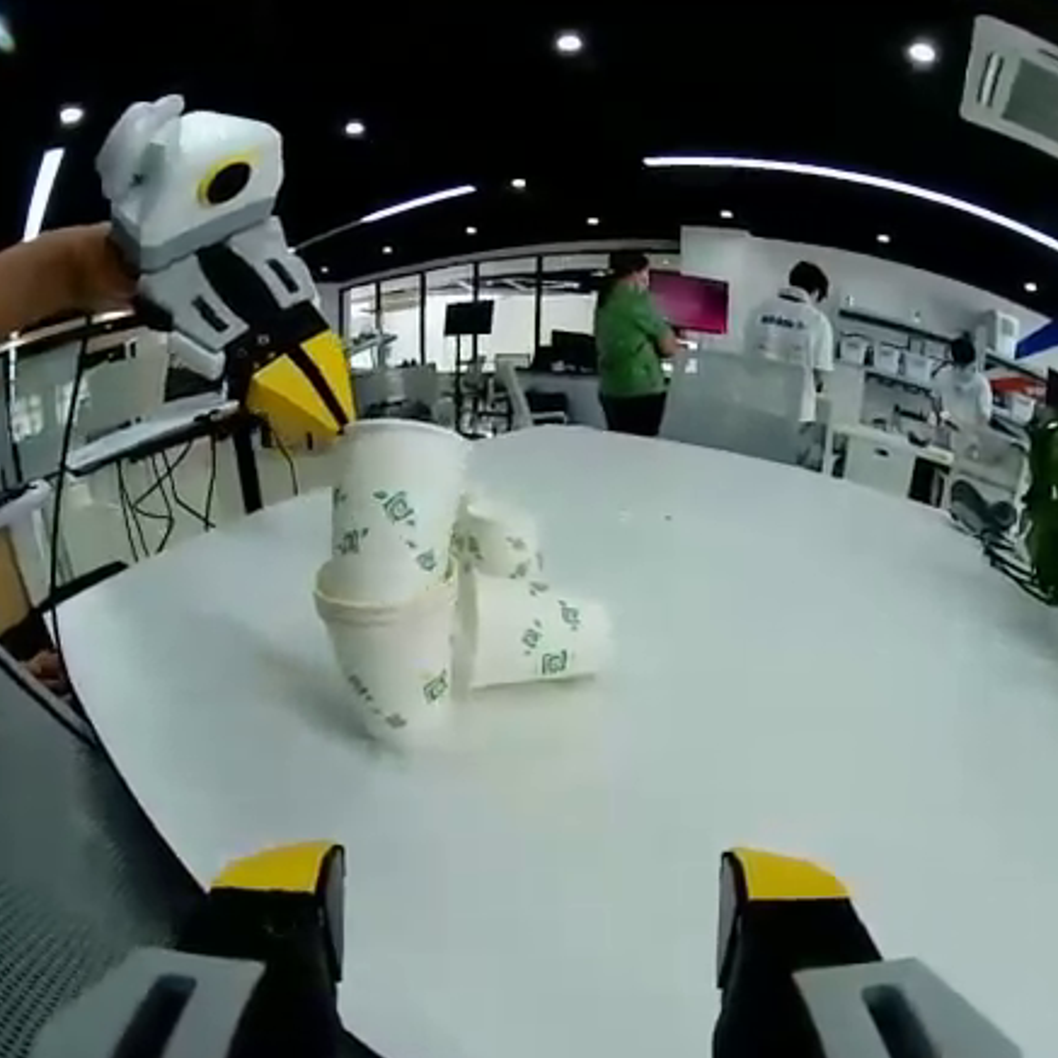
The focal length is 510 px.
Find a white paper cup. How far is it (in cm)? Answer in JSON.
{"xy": [393, 652], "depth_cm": 23.7}
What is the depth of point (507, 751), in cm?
26.4
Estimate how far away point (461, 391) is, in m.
4.40
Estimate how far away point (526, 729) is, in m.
0.28
